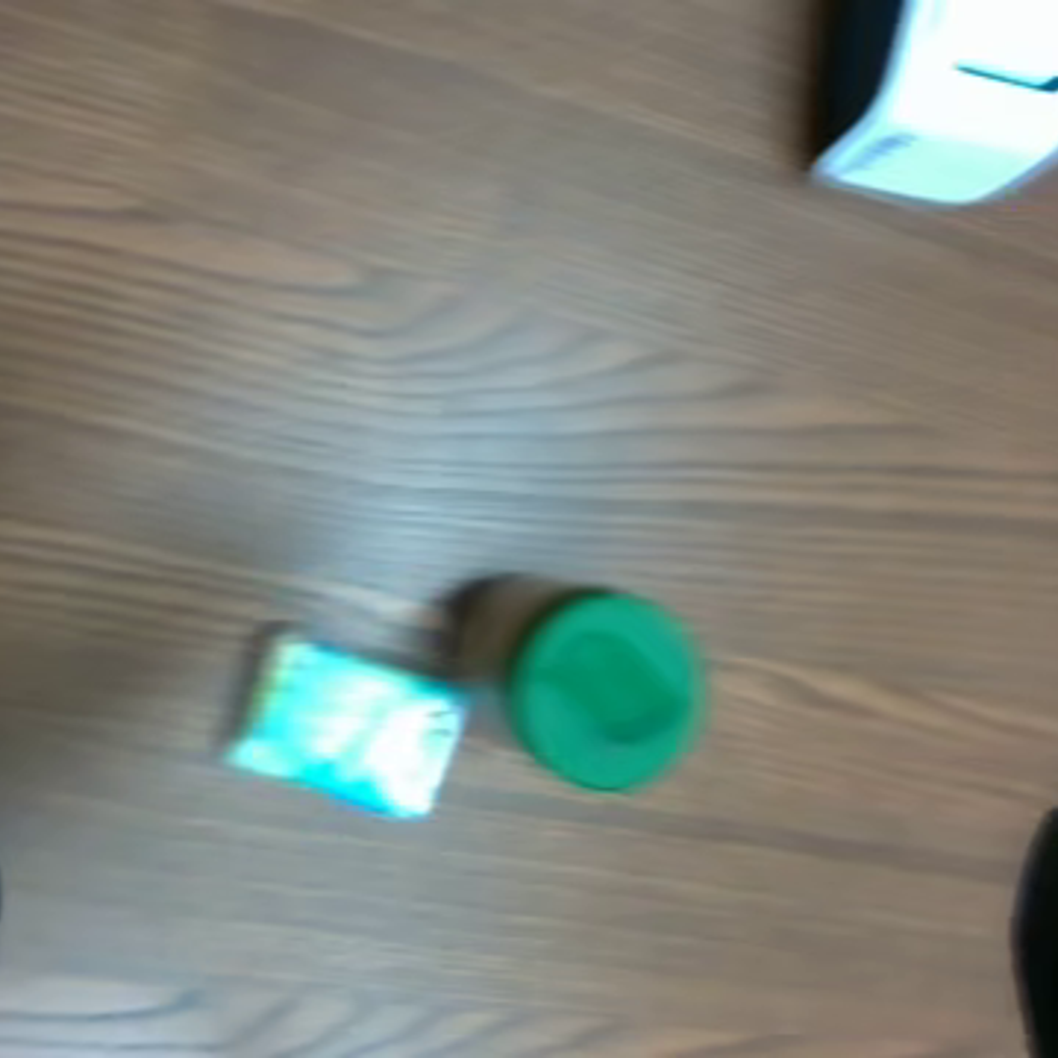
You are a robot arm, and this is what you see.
Trimming the image upward from its lower edge, which of the white barcode scanner or the green lid is the last to be trimmed off?
(A) the green lid
(B) the white barcode scanner
Answer: (B)
Would a hand coming straight in from the right edge of the frame pass the green lid's horizontal position before reaching the white barcode scanner's?
(A) no
(B) yes
Answer: (A)
Zoomed in at the top of this image and scrolling down, which of the green lid or the white barcode scanner comes into view first?
(A) the white barcode scanner
(B) the green lid
Answer: (A)
Compared with the white barcode scanner, which side edge of the frame is the green lid closer to, right or left?
(A) right
(B) left
Answer: (B)
